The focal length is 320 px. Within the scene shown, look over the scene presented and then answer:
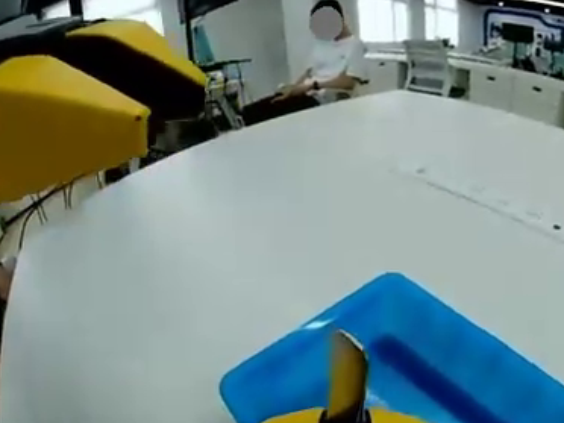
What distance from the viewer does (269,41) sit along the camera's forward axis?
411.3cm

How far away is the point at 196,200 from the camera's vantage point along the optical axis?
446 mm

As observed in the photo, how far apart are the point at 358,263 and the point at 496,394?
167 mm

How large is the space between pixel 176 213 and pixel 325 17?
194.2cm

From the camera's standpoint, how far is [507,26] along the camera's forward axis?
3.303 metres

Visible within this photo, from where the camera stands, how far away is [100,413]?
17.7 centimetres

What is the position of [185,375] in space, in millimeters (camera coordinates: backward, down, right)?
(-201, 113, -74)

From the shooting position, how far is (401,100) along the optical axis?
831 millimetres

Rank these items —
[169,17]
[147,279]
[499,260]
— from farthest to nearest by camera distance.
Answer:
[169,17], [147,279], [499,260]

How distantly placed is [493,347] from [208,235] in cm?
30.4

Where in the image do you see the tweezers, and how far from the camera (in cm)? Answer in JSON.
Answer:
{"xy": [341, 387], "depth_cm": 7.5}

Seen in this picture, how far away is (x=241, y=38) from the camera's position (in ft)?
12.927

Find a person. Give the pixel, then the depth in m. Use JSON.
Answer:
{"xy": [338, 62], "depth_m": 1.914}

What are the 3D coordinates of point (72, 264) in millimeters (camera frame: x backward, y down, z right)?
(-370, 60, -295)

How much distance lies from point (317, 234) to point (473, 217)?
6.76 inches

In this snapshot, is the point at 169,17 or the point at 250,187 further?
the point at 169,17

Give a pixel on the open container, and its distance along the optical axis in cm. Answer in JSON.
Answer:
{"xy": [460, 397], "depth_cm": 14.0}

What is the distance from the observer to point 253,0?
3.785m

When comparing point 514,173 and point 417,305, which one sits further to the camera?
point 514,173

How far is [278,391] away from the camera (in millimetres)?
154
